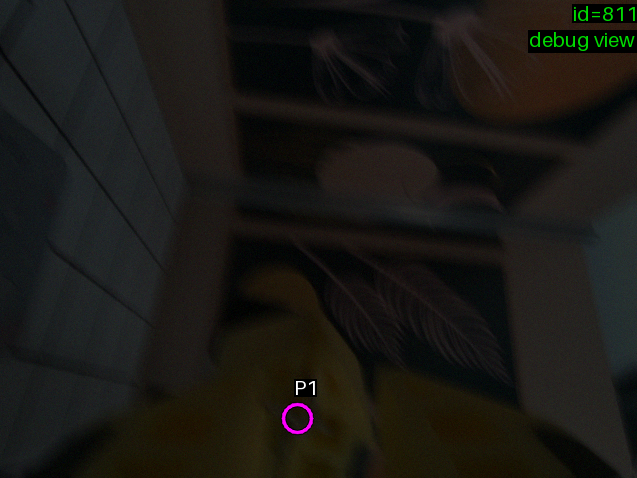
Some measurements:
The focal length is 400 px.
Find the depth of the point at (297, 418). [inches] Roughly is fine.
4
